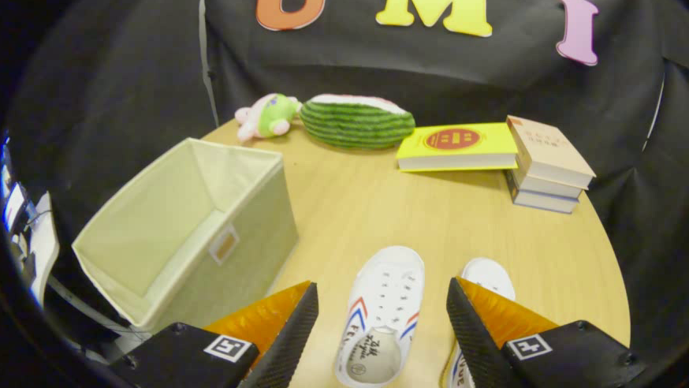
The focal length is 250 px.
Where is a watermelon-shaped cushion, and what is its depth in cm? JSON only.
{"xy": [351, 121], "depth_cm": 56.1}
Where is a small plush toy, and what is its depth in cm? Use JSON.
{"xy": [264, 119], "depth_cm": 58.7}
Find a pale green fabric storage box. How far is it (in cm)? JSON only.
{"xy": [183, 248], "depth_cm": 32.5}
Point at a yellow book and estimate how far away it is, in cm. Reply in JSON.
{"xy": [453, 147], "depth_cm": 54.1}
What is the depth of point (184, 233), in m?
0.333
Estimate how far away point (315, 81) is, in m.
0.771
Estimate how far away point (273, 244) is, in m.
0.303
